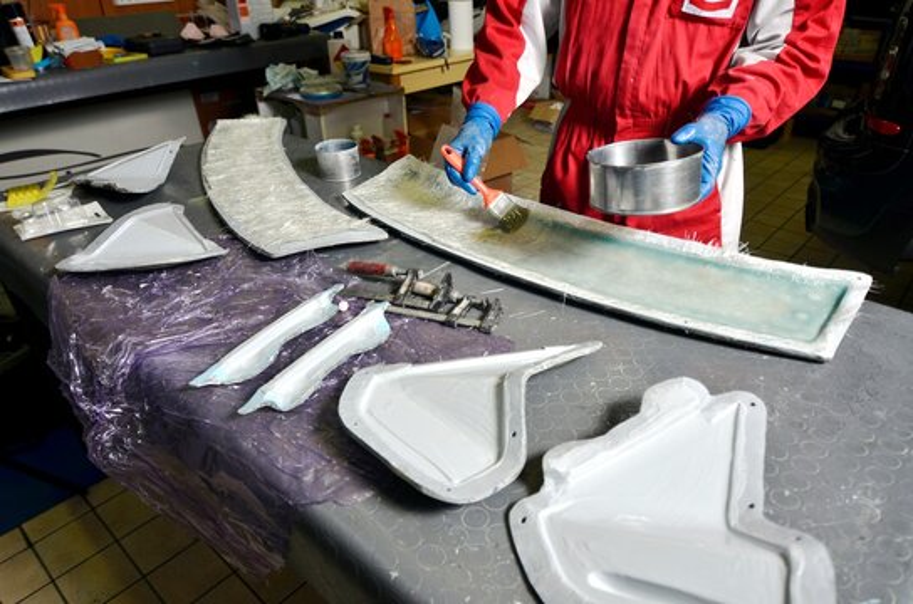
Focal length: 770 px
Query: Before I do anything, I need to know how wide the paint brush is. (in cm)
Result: 4
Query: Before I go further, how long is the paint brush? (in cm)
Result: 22
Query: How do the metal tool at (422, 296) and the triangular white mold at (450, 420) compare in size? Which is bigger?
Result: triangular white mold
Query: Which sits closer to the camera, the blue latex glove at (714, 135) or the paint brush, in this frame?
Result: blue latex glove
